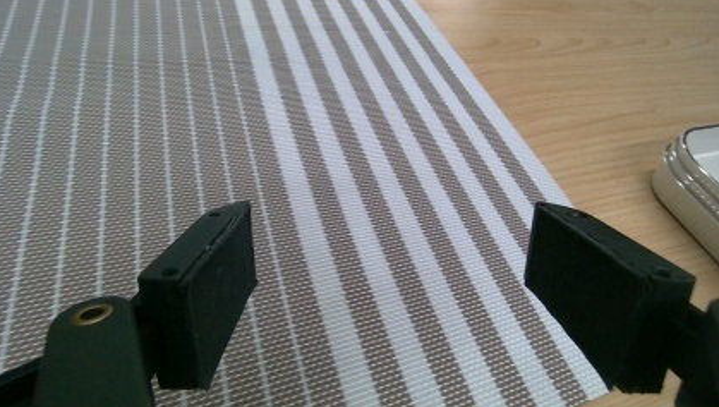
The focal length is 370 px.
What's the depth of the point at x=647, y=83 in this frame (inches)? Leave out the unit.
12.2
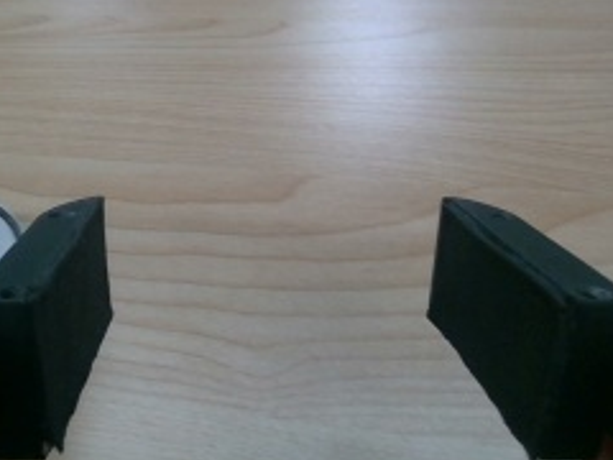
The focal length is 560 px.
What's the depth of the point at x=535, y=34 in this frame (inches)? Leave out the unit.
10.0
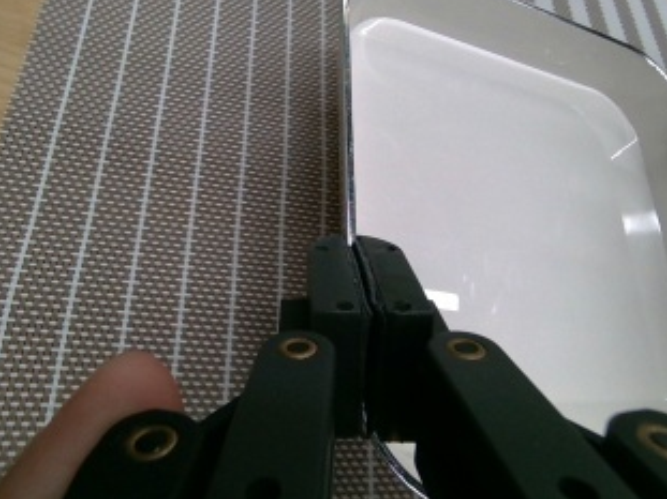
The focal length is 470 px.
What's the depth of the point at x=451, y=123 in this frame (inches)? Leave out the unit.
6.5
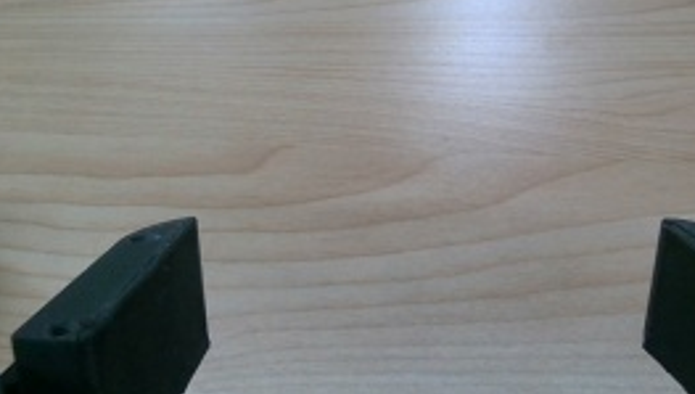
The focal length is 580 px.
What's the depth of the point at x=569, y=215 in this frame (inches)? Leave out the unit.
6.7
